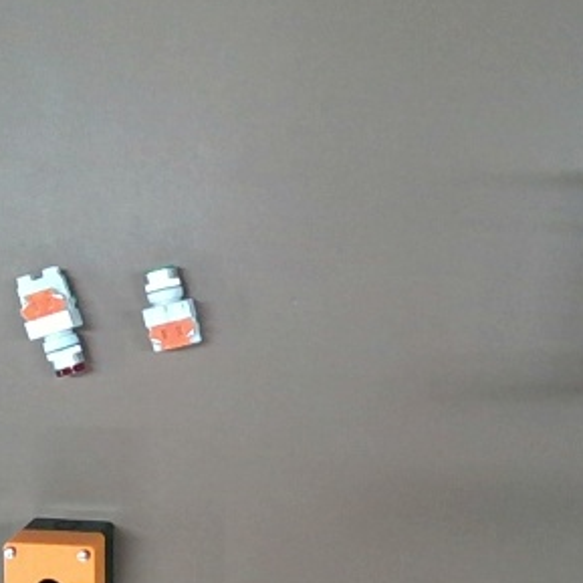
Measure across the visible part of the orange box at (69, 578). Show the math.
True size ≈ 8.2 cm
Edge pixels: (5, 578), (111, 578)
Size in the image = 111 − 5 = 106 px
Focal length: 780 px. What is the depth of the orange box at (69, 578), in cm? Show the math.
Depth = focal length × true size / size in the image = 780 × 8.2 / 106 = 60.3 cm
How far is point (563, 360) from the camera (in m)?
0.622
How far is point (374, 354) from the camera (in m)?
0.627
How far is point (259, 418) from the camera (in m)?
0.639
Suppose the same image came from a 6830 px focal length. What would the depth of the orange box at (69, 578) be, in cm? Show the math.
Depth = focal length × true size / size in the image = 6830 × 8.2 / 106 = 528.4 cm
